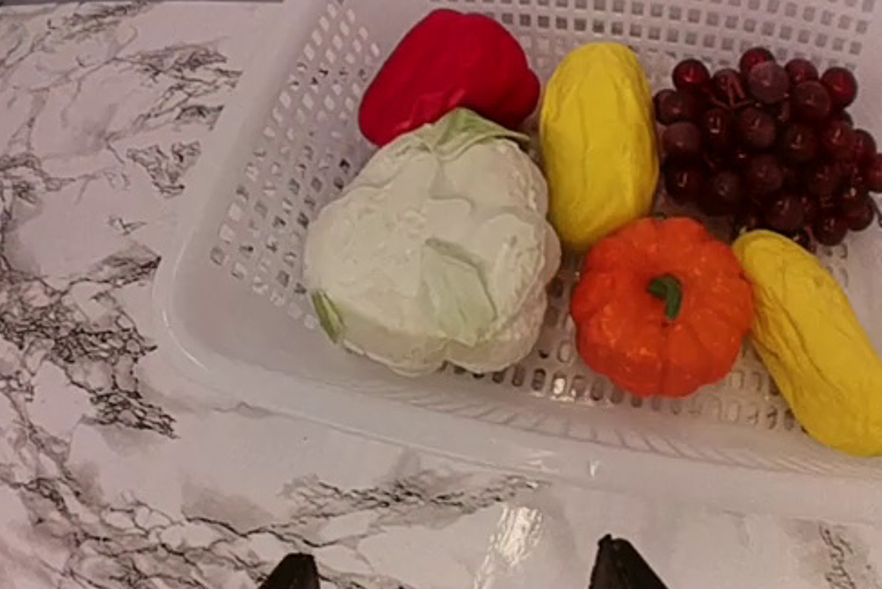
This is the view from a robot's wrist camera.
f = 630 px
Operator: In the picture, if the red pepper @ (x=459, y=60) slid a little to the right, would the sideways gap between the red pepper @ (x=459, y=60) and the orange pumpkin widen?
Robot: No.
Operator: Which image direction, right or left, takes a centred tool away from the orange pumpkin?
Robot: Left.
